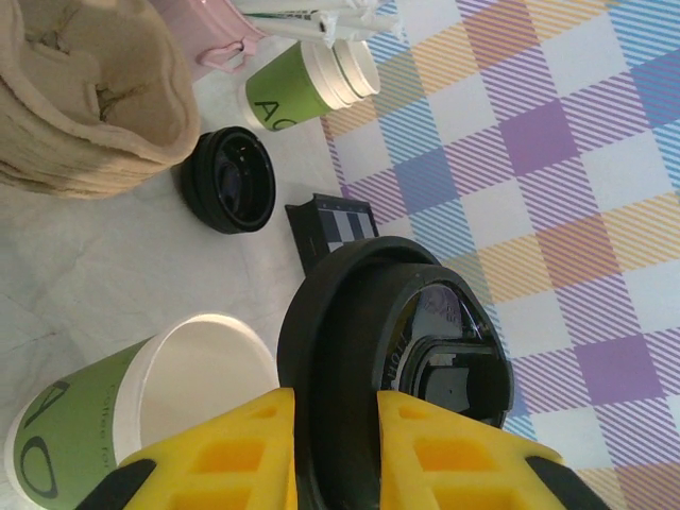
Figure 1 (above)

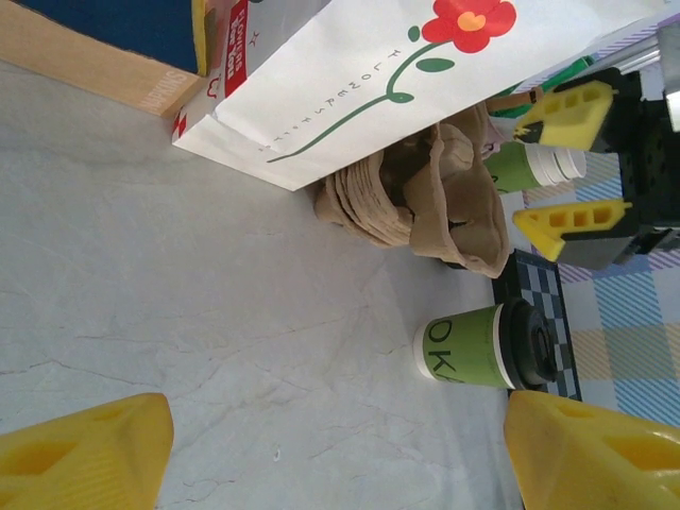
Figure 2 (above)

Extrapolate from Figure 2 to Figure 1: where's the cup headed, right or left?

left

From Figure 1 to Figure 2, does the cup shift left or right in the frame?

right

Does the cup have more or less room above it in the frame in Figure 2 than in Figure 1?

more

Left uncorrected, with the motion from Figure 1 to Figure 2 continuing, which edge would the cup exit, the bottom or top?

bottom

